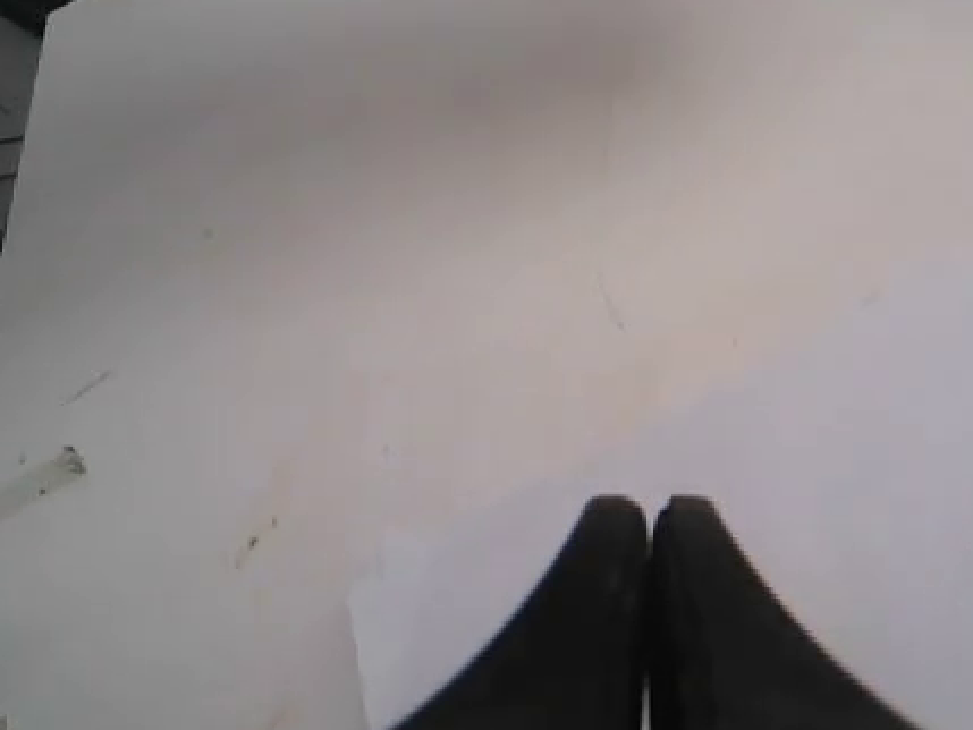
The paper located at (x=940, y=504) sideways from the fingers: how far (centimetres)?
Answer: 8.6 cm right.
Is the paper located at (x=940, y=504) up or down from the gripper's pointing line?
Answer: Down.
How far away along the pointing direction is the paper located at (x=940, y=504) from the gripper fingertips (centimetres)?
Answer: About 17.5 cm.
